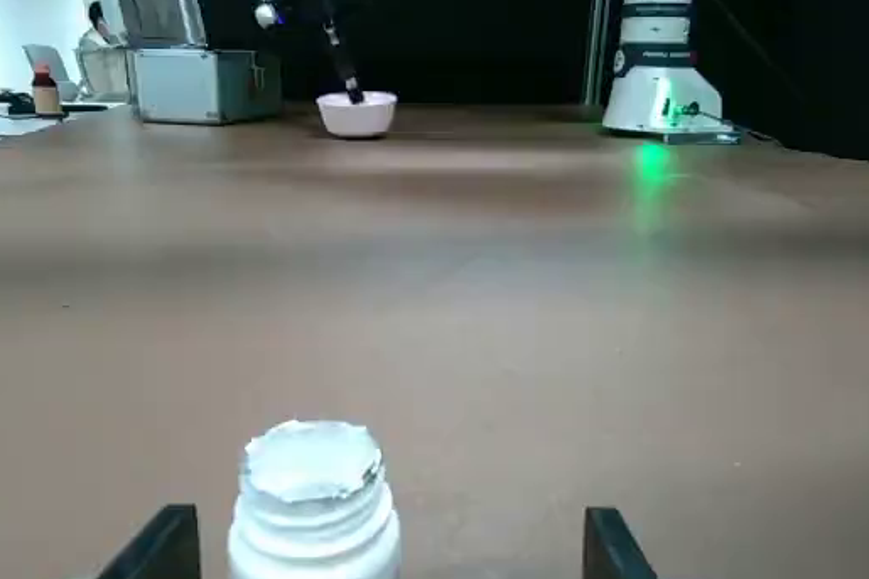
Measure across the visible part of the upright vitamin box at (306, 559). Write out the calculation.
Actual size ≈ 3.2 cm
Opposite edges: (230, 559), (400, 559)
Size in pixels = 400 - 230 = 170 px
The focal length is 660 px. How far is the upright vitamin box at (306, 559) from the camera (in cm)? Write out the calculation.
Depth = focal length · actual size / size in pixels = 660 · 3.2 / 170 = 12.4 cm
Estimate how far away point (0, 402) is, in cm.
24.6
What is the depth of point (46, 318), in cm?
32.2
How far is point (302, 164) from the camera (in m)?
0.749
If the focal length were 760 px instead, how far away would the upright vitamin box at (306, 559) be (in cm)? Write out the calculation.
Depth = focal length · actual size / size in pixels = 760 · 3.2 / 170 = 14.3 cm
